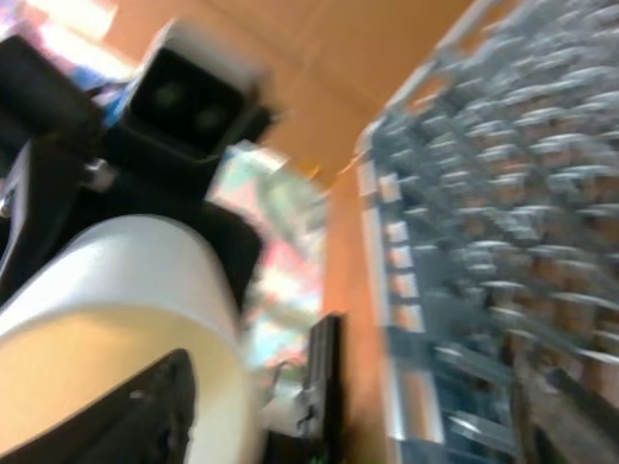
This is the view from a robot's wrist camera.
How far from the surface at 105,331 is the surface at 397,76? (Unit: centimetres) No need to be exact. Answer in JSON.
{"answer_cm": 73}
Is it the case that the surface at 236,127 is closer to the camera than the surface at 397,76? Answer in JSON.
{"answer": true}
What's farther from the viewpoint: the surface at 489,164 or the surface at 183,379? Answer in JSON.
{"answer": "surface at 489,164"}
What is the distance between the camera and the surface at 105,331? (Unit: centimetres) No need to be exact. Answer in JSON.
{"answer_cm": 10}
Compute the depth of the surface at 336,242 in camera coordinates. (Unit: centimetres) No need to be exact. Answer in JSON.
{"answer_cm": 77}
